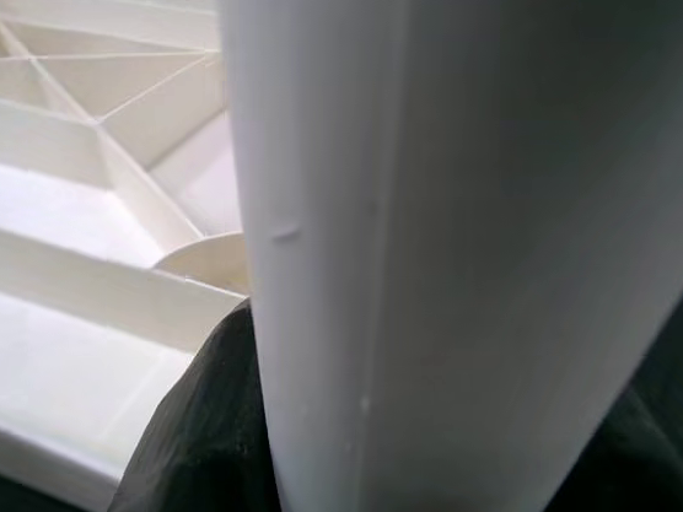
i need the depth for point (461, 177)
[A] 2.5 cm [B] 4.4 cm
B
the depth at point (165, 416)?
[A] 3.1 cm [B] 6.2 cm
B
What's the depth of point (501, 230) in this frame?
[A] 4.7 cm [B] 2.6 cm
A
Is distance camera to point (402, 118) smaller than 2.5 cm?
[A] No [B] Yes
A
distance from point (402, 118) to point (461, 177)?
0.7 cm
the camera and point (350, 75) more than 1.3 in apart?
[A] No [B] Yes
B
